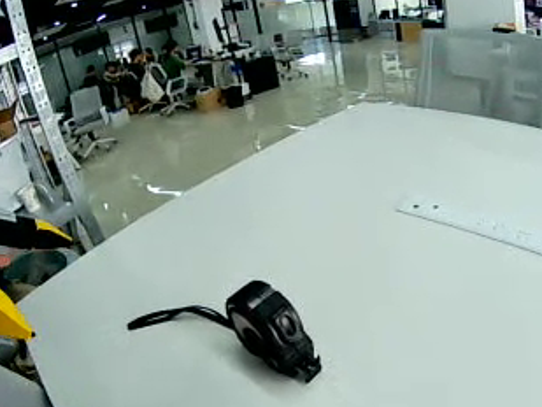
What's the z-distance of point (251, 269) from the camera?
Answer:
52.3 centimeters.
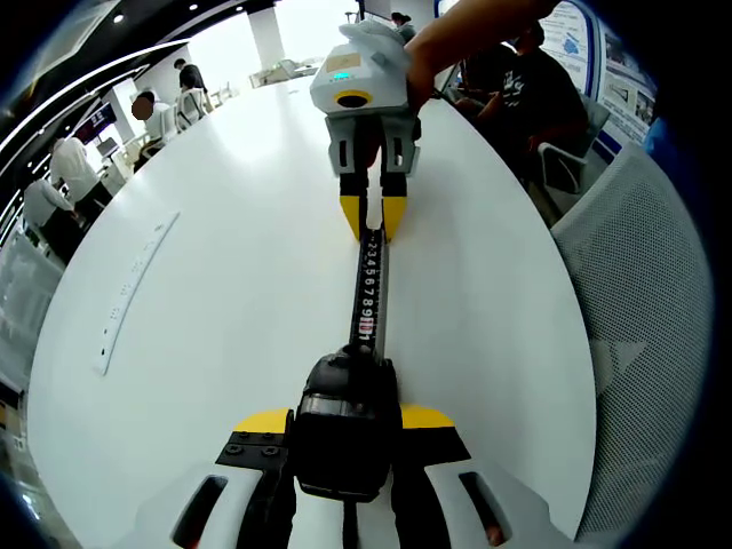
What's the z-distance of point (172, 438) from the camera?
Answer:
14.8 centimeters.
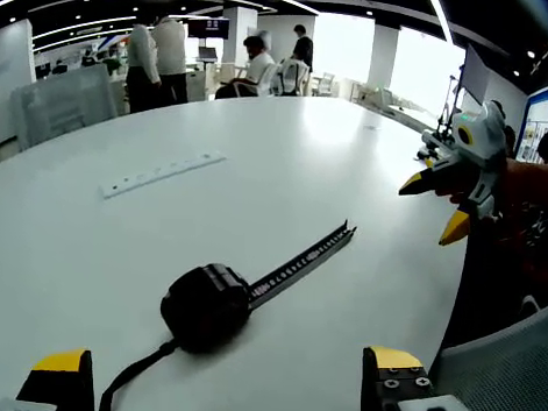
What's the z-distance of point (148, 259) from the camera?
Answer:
29.0 centimeters.
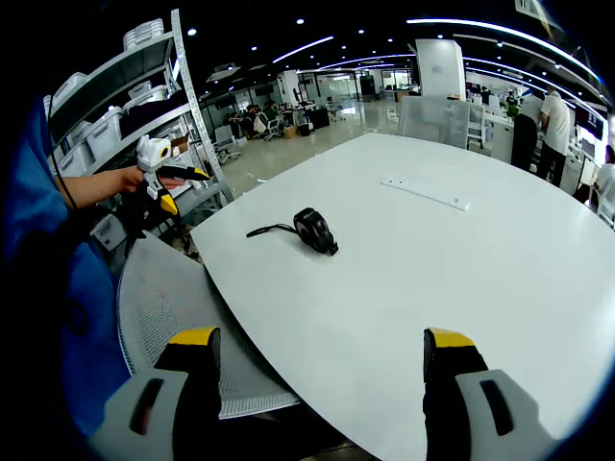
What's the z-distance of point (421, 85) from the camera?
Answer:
389.9 centimeters.
